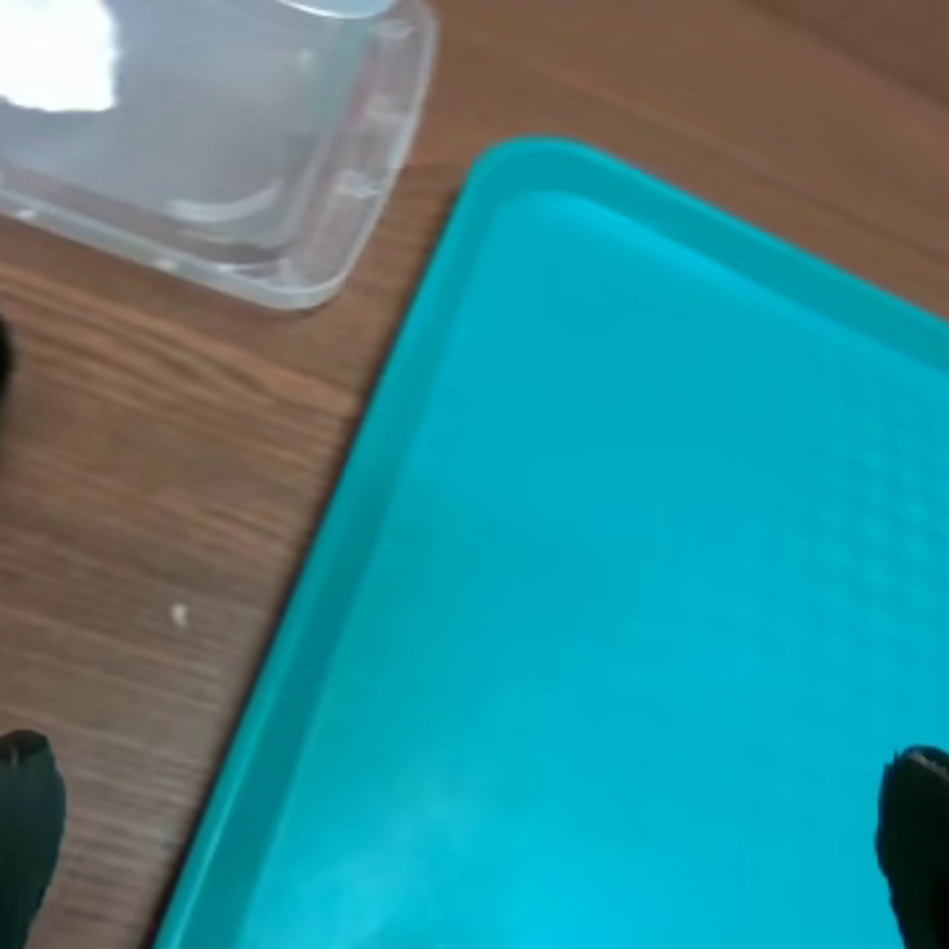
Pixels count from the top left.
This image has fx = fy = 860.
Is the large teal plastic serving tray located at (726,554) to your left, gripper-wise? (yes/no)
no

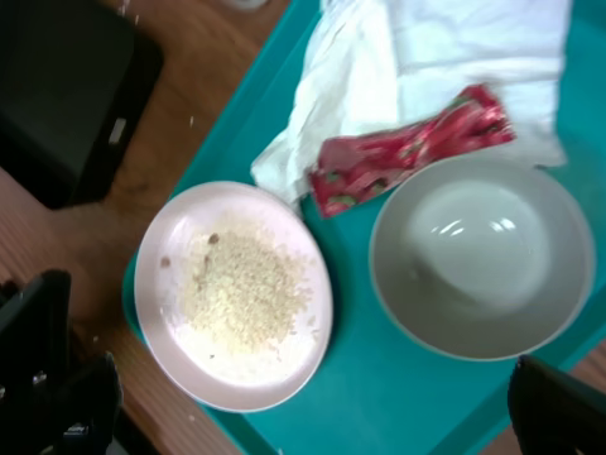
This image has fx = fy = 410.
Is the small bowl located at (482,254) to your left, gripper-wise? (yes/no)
no

